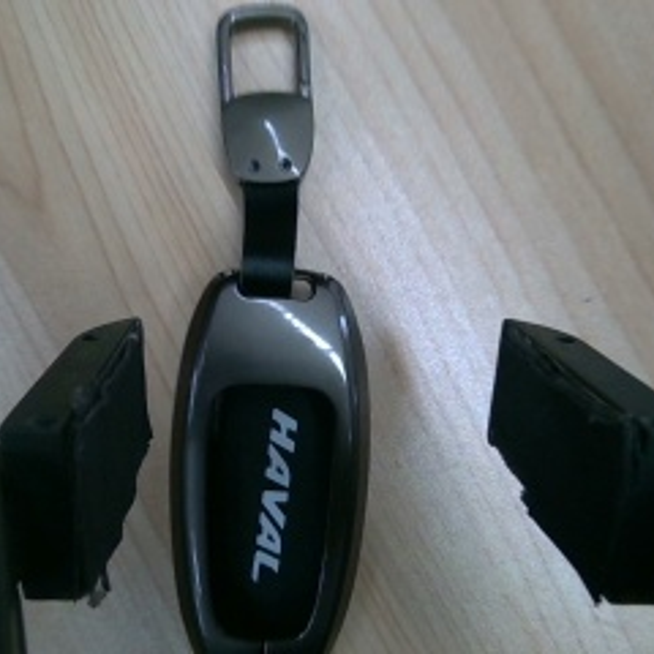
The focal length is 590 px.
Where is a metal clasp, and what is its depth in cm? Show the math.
Pixel: (268, 118)
Edges: (222, 96), (309, 91)
Span in pixels = sqrt((309 - 222)**2 + (96 - 91)**2) = 87 px
Actual span ~ 2.0 cm
Distance = focal length * actual span / span in pixels = 590 * 2.0 / 87 = 13.6 cm
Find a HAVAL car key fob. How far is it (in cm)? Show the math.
Pixel: (271, 429)
Edges: (192, 328), (355, 328)
Span in pixels = 355 - 192 = 163 px
Actual span ~ 3.3 cm
Distance = focal length * actual span / span in pixels = 590 * 3.3 / 163 = 11.9 cm
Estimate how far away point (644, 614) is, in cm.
13.8
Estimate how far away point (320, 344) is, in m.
0.119
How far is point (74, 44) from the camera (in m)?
0.140
